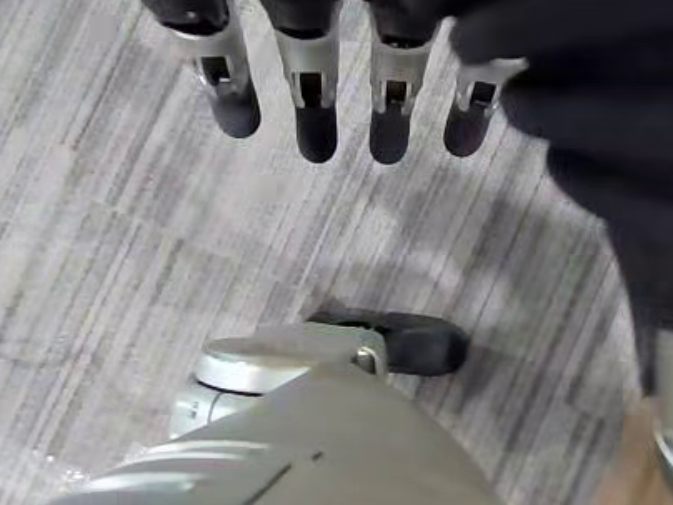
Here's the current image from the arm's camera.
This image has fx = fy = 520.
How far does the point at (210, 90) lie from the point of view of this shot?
16.5 cm
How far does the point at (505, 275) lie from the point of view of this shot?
57.9 cm
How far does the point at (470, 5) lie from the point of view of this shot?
6.0 cm
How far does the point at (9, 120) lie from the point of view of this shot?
64.9 cm
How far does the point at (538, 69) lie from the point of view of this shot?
6.2 cm
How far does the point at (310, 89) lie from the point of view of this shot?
17.0 cm
